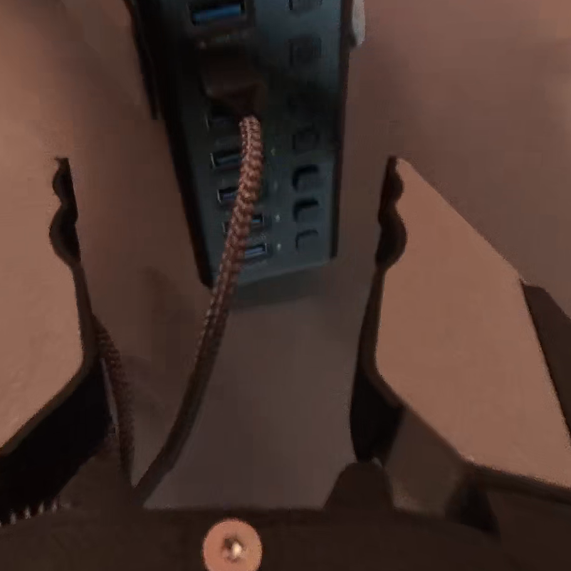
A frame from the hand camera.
Q: Checking: how far is the surface at 245,136 from my camera right now?
A: Somewhere near 4.3 inches.
Q: What's the range from the camera to the surface at 403,201?
A: Roughly 4.5 inches from the viewpoint.
Q: Please determine how far apart the surface at 245,136 and the surface at 403,201 are.
A: Straight line: 1.5 inches.
Q: Distance of the surface at 123,286 from the lens?
A: Somewhere near 7.1 inches.
Q: Which is nearer in depth, the surface at 539,231 or the surface at 182,251?
A: Looks like the surface at 182,251.
Q: Which is farther away in this picture, the surface at 87,373 or the surface at 193,450?
A: That would be the surface at 193,450.
Q: How far is it from the surface at 123,286 over to the surface at 193,450?
A: Close to 2.4 inches.
